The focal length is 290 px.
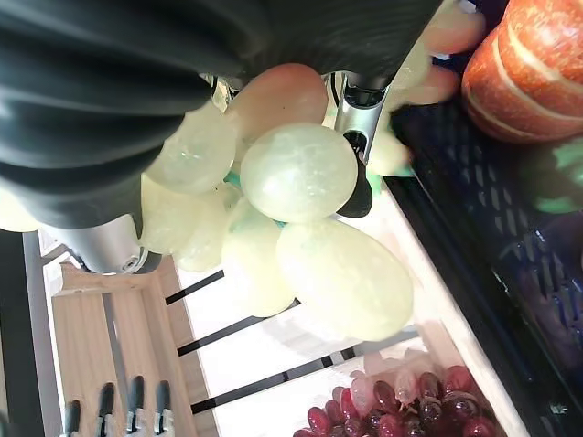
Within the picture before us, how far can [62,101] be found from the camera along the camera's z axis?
42mm

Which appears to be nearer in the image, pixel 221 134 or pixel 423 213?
pixel 221 134

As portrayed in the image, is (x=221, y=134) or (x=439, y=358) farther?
(x=439, y=358)

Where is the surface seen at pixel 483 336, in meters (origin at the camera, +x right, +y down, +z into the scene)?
(0.118, 0.073, 0.180)

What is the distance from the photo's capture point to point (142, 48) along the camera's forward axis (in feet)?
0.14

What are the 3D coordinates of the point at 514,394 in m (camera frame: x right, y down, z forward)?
(0.131, 0.104, 0.170)

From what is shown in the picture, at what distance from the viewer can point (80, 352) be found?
0.30m

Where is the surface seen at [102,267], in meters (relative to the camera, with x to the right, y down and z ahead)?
(-0.049, 0.013, 0.072)

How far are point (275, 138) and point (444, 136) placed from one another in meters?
0.29

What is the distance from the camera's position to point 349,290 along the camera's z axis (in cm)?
8.2

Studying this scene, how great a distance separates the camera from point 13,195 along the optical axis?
51 mm

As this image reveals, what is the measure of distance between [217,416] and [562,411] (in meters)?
0.35

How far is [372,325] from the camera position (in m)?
0.09

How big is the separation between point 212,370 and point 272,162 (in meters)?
0.38

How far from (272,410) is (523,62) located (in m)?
0.42

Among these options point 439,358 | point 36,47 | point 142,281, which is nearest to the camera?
point 36,47

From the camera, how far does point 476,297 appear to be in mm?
195

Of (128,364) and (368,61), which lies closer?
(368,61)

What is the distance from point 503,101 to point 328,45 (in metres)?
0.28

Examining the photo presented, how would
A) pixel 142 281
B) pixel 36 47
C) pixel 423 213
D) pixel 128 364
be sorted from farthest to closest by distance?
1. pixel 142 281
2. pixel 128 364
3. pixel 423 213
4. pixel 36 47

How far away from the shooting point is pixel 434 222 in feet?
0.70

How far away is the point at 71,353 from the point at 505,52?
504 millimetres

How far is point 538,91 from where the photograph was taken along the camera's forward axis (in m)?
0.25
